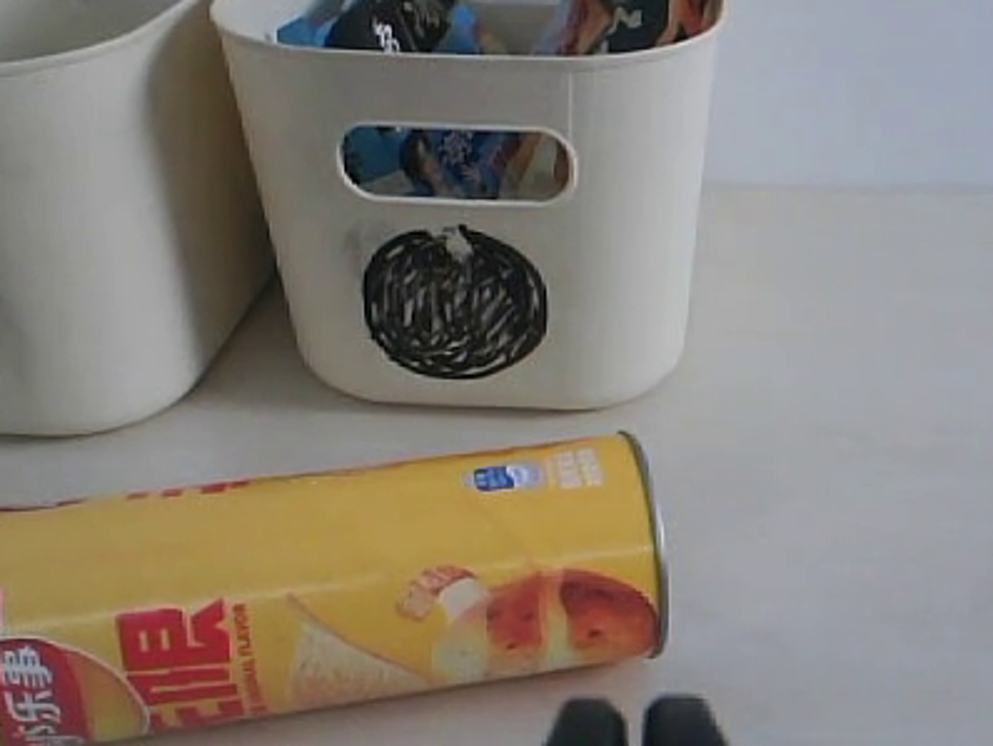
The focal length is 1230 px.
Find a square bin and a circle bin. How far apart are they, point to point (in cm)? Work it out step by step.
Square bin: pixel (66, 250), depth ≈ 41.6 cm
Circle bin: pixel (592, 263), depth ≈ 43.7 cm
Gap across the image ≈ 17.5 cm
Depth gap = 43.7 - 41.6 = 2.1 cm
Total distance = √(gap across the image² + depth gap²) = √(17.5² + 2.1²) = 17.6 cm
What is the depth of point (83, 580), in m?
0.312
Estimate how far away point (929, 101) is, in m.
0.633
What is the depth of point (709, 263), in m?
0.591
